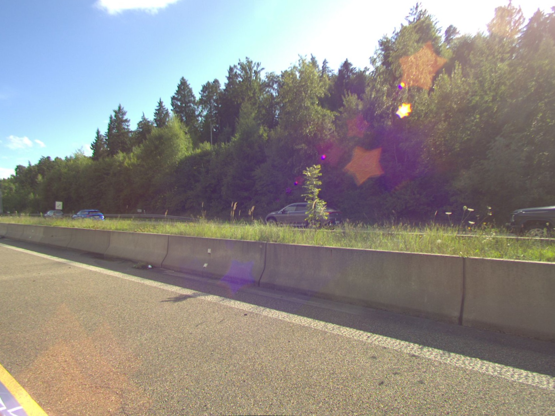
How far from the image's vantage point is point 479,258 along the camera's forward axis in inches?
179

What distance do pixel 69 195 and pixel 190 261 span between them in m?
72.4

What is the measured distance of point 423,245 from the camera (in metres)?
5.70

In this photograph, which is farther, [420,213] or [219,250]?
[420,213]

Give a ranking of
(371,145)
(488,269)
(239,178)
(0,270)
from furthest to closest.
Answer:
(239,178)
(371,145)
(0,270)
(488,269)

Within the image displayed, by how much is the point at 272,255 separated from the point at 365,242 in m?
1.76

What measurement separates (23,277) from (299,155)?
1051 inches

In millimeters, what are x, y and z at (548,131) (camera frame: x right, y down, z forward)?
(17055, -4700, 22595)

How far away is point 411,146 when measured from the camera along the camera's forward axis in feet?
81.0

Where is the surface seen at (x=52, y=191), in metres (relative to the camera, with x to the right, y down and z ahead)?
(-49.55, -3.45, 73.94)

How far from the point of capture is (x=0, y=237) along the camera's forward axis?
67.3ft

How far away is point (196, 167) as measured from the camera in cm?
4623

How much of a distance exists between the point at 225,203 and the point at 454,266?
37164 mm

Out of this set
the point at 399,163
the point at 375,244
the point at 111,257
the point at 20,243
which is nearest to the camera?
the point at 375,244

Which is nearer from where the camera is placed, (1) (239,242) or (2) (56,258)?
(1) (239,242)

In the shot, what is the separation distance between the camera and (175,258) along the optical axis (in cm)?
874

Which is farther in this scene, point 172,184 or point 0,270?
point 172,184

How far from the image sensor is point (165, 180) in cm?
4684

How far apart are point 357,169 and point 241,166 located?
1393 centimetres

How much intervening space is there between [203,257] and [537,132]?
22789 mm

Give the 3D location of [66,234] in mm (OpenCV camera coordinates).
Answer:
(-8688, 1065, 13863)

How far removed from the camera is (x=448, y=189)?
24625 mm

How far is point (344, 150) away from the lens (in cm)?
2985
